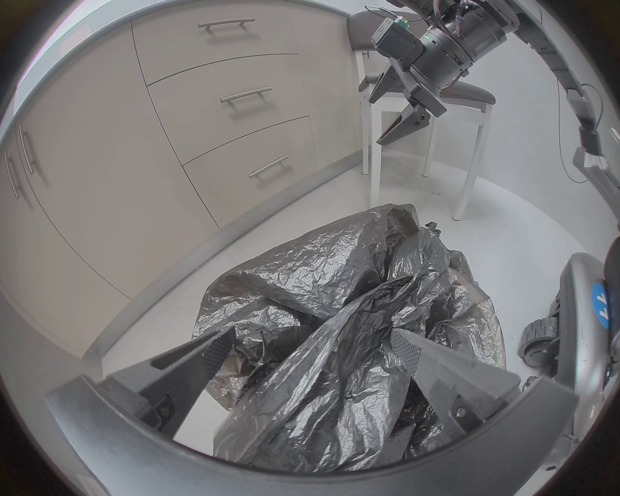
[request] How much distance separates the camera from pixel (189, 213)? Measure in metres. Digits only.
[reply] 0.398
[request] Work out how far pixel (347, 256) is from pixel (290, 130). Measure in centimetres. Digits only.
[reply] 55.3
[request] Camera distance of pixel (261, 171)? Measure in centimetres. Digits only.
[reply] 47.7
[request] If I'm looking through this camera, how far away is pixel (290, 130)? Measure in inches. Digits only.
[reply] 19.2
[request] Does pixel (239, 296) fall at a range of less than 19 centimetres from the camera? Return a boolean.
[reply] true
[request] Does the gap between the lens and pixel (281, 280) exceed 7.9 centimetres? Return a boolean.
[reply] true
